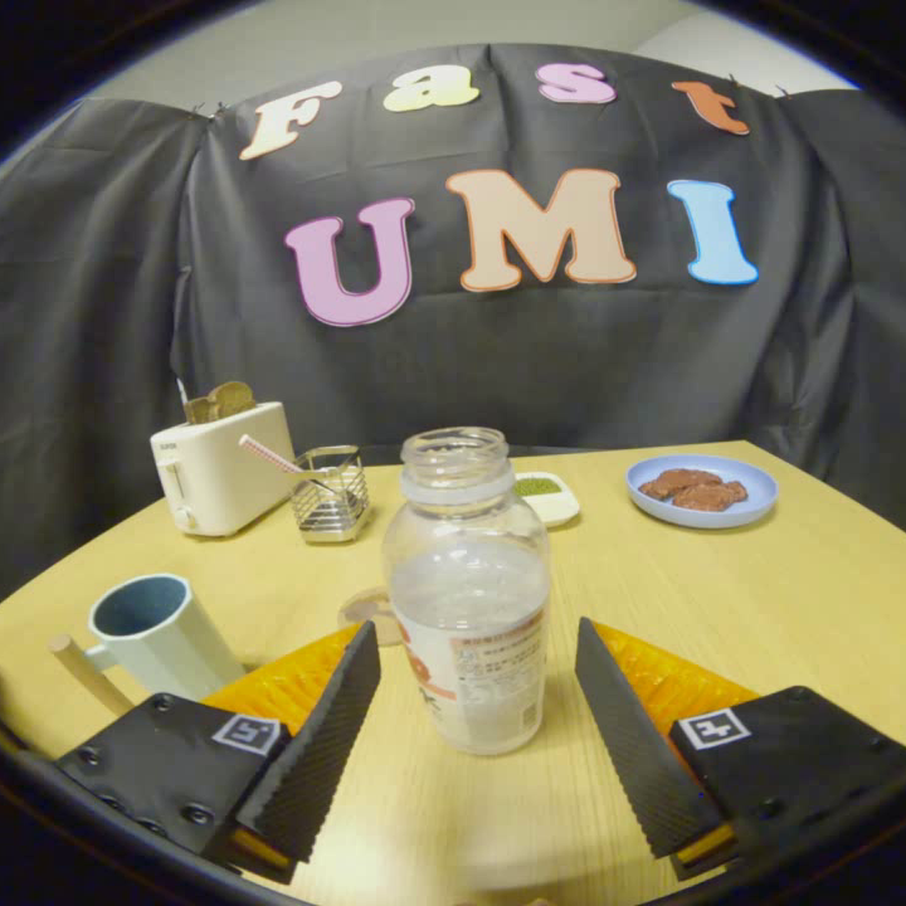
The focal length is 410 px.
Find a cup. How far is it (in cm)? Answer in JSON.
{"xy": [189, 656], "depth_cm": 15.1}
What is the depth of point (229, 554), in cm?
41.9
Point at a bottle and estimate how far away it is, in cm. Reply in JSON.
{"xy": [468, 542], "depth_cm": 13.0}
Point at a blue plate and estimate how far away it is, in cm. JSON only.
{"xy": [731, 469], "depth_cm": 46.5}
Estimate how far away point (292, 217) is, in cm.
67.9
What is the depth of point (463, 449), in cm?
13.6
